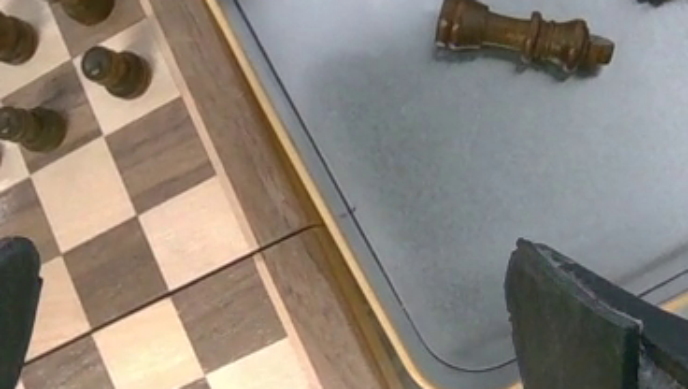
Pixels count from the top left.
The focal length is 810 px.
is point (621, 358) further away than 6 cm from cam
Yes.
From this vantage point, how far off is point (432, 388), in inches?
9 in or so.
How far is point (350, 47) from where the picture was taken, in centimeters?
I'd say 28 cm.
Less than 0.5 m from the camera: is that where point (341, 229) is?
Yes.
